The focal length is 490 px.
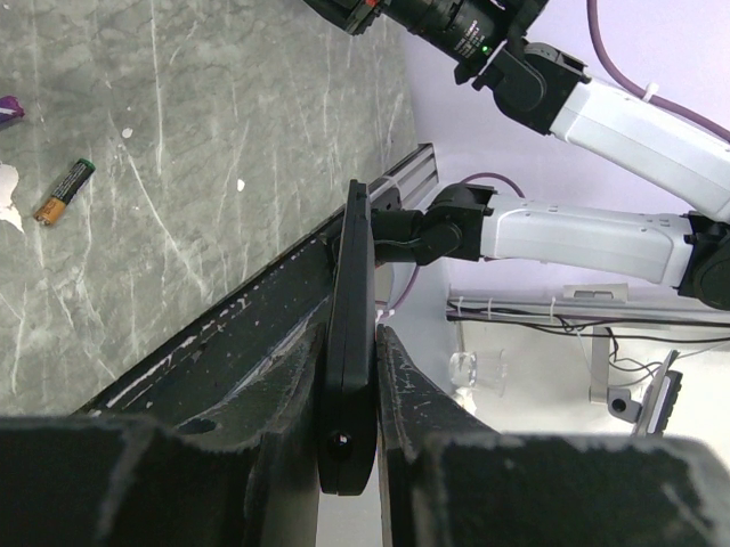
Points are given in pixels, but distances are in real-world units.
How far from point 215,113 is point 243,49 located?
0.225 ft

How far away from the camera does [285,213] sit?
0.458 meters

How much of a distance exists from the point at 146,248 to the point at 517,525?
33.0 centimetres

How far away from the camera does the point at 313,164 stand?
1.642 feet

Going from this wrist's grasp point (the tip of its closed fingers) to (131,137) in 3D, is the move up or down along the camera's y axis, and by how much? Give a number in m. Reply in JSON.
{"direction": "up", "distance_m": 0.104}

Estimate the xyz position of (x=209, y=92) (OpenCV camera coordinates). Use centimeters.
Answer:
(-11.6, -13.5, 37.0)

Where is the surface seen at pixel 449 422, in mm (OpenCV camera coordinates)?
(13, 24, 77)

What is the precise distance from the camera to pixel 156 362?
33.0 centimetres

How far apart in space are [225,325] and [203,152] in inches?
5.20

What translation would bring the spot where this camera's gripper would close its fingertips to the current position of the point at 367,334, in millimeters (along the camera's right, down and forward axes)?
(4, -3, -29)

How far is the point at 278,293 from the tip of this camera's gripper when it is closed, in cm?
30.8

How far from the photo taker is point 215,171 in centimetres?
37.5

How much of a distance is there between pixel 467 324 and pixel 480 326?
0.128 feet

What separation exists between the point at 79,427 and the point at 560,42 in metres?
0.775

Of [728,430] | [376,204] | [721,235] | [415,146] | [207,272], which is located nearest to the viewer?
[207,272]

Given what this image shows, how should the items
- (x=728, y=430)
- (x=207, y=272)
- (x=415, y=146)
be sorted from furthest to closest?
(x=728, y=430), (x=415, y=146), (x=207, y=272)

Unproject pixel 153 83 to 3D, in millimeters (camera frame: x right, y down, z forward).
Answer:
(-139, -124, 324)

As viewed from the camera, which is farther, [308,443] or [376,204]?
[376,204]

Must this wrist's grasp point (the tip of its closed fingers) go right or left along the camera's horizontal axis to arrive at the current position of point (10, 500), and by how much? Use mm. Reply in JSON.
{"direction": "left", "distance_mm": 19}

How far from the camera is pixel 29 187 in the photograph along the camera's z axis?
0.256 meters

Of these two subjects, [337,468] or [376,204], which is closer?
[337,468]

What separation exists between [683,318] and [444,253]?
504mm

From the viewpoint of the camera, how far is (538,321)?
84.9cm

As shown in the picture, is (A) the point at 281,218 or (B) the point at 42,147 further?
(A) the point at 281,218

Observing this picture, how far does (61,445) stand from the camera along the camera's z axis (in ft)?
0.111

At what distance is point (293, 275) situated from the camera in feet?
1.540

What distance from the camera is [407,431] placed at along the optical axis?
0.237 feet
